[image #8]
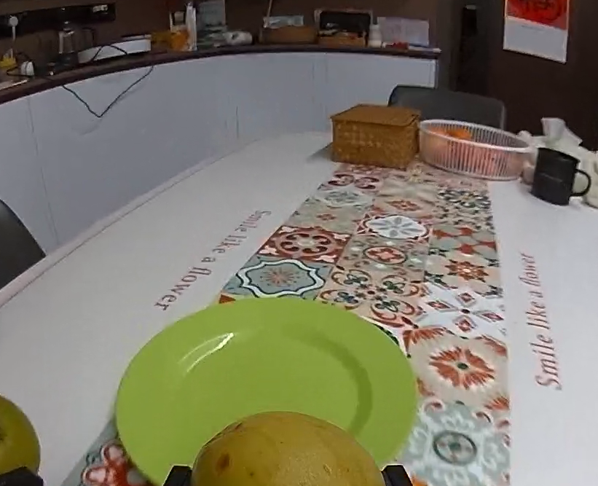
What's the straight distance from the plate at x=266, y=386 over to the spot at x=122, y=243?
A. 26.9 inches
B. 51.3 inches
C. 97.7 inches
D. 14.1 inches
D. 14.1 inches
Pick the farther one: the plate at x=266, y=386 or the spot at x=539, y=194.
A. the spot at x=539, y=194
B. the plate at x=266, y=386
A. the spot at x=539, y=194
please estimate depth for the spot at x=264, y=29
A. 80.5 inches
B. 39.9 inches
A. 80.5 inches
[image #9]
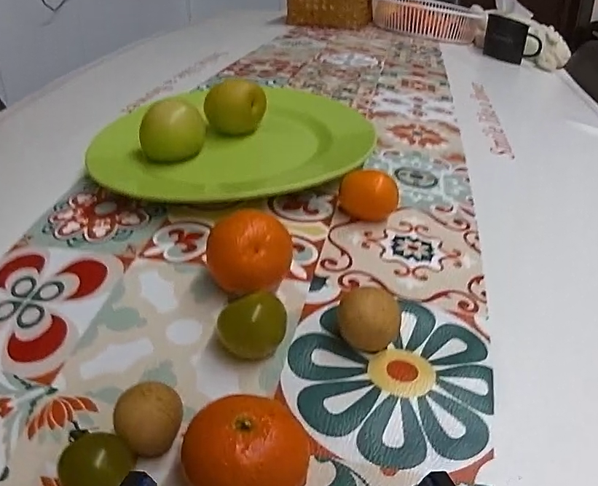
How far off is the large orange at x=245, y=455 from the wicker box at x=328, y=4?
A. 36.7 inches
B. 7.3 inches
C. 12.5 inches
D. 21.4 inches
A. 36.7 inches
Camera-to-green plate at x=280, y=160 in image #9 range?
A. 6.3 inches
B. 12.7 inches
B. 12.7 inches
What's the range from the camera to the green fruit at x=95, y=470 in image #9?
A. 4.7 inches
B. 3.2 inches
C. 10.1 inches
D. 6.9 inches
A. 4.7 inches
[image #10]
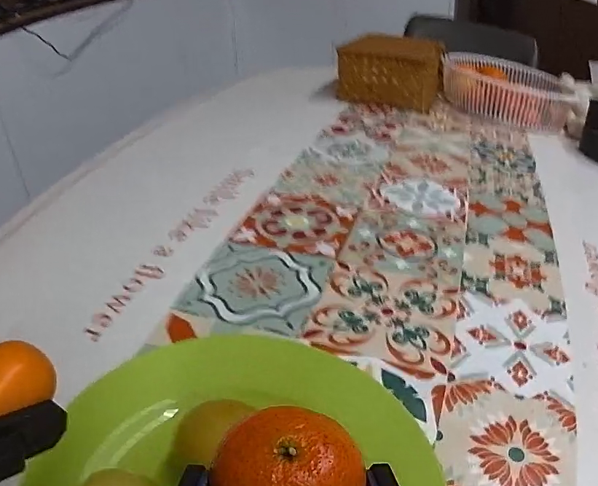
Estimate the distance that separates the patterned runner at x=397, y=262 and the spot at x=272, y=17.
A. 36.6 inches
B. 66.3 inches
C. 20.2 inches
B. 66.3 inches
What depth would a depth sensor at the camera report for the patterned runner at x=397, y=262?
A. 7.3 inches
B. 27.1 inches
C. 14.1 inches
C. 14.1 inches
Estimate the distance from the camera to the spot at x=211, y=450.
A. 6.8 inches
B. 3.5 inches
A. 6.8 inches
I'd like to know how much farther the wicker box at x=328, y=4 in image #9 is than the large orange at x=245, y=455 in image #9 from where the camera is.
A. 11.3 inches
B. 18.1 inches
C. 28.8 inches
C. 28.8 inches
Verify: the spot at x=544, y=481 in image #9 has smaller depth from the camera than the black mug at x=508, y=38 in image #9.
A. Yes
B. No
A. Yes
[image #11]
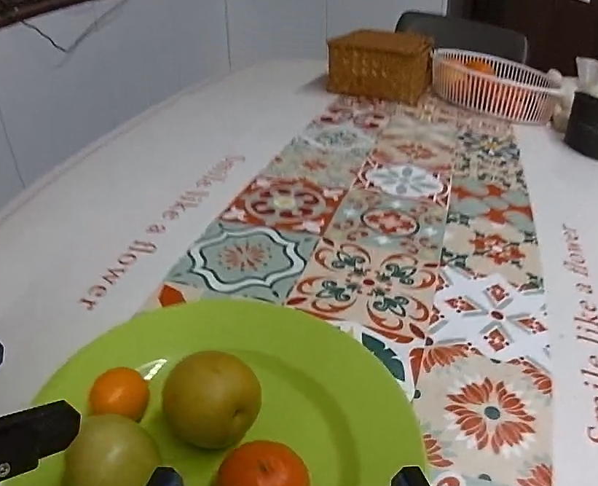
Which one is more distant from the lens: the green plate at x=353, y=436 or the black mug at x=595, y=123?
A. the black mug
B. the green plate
A. the black mug
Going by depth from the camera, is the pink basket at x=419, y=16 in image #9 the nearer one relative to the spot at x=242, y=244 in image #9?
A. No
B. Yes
A. No
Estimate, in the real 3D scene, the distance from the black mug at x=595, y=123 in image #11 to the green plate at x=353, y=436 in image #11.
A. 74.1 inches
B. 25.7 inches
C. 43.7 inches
B. 25.7 inches
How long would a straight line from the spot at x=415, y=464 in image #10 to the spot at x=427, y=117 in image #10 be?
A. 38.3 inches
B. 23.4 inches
B. 23.4 inches
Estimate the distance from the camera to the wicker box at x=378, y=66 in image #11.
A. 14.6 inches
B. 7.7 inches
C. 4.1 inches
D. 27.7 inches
D. 27.7 inches
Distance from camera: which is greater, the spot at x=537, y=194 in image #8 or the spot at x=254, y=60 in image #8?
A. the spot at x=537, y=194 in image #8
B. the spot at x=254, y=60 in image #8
B. the spot at x=254, y=60 in image #8
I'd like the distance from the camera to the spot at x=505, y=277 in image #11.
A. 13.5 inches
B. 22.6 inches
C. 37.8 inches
A. 13.5 inches
